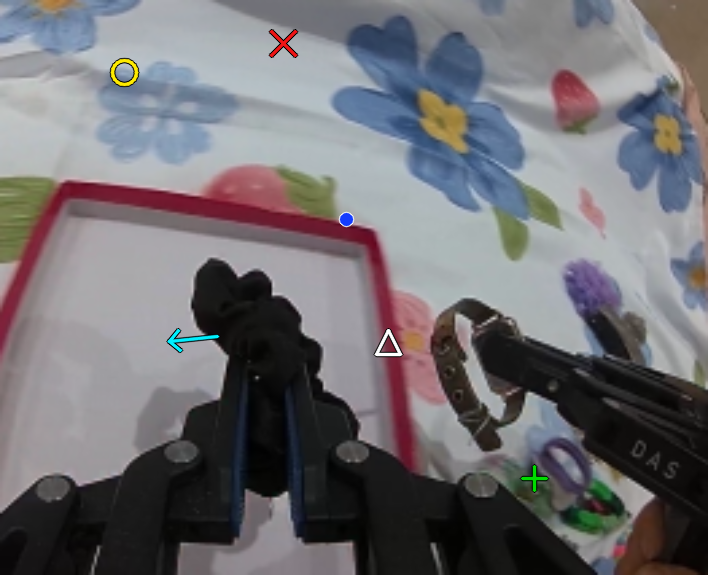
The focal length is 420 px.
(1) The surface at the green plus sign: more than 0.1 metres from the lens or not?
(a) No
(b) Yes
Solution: (b)
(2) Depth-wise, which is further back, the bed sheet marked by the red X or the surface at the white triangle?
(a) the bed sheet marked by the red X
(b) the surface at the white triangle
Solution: (a)
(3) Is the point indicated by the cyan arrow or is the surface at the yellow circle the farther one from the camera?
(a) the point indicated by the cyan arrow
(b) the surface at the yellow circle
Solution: (b)
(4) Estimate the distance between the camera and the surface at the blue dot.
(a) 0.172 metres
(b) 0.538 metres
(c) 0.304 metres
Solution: (c)
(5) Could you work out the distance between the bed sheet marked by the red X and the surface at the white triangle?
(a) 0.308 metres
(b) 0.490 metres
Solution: (a)
